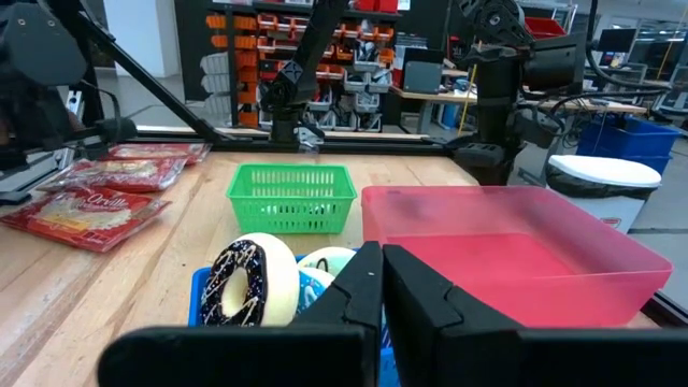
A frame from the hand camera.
Which of the two, pixel <669, 140> or pixel <30, 272>, is further from the camera?

Pixel <669, 140>

Along the viewing direction, how far away is pixel <226, 86>? No need to be exact.

About 2.9 meters

Tell me which of pixel <471, 97> and pixel <517, 72> is more distant from the lens.

Pixel <471, 97>

Estimate the distance from the camera to pixel <600, 177>. No need to be exact.

About 1.6 meters

Pixel <613, 118> — depth? No need to be exact.

About 2.9 meters

Measure pixel <226, 86> to pixel <669, 140>, straight line. No need to be exact.

About 3.7 meters

